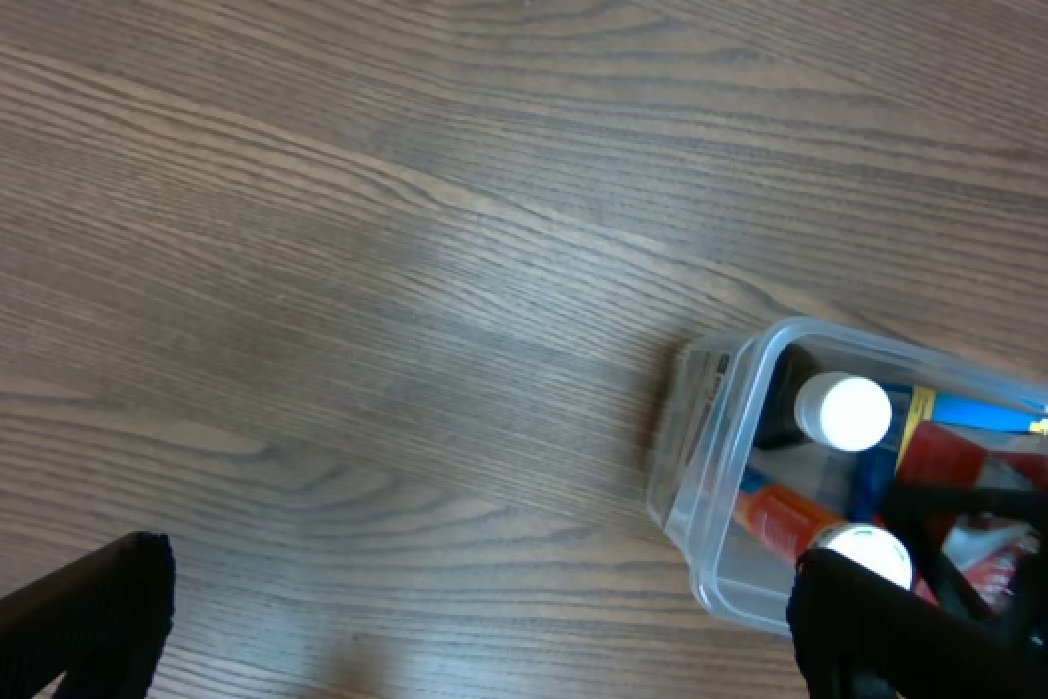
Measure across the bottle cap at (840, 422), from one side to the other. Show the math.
Physical size ≈ 2.9 cm
Edges: (834, 448), (852, 376)
Apparent size = √((852 − 834)² + (448 − 376)²) = 74 px
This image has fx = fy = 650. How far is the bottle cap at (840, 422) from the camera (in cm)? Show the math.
Distance from the camera = focal length × physical size / apparent size = 650 × 2.9 / 74 = 25.5 cm
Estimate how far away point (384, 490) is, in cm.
35.2
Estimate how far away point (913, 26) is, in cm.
36.7
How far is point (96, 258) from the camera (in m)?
0.33
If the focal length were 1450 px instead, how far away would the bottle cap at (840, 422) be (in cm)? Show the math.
Distance from the camera = focal length × physical size / apparent size = 1450 × 2.9 / 74 = 56.8 cm
